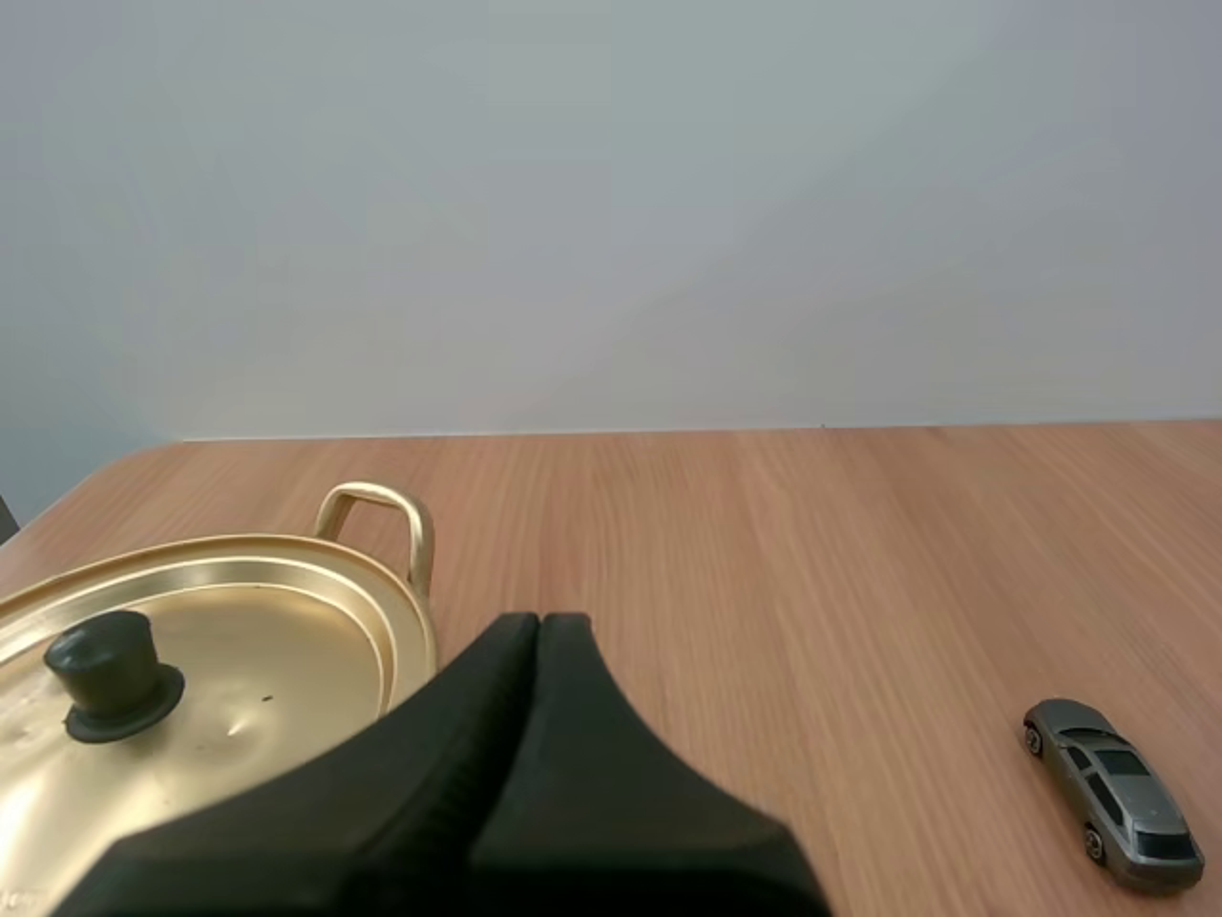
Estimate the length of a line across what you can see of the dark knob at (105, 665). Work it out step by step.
Physical size: about 3.3 cm
Opposite edges: (83, 621), (139, 732)
Size in the image = sqrt((139 - 83)^2 + (732 - 621)^2) = 124 px
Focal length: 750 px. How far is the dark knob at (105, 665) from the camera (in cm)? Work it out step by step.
Distance = focal length * physical size / size in the image = 750 * 3.3 / 124 = 20.0 cm
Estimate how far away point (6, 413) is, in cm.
50.7
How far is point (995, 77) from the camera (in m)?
0.400
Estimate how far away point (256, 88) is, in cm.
40.3
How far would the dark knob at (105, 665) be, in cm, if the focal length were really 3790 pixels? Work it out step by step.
Distance = focal length * physical size / size in the image = 3790 * 3.3 / 124 = 100.9 cm
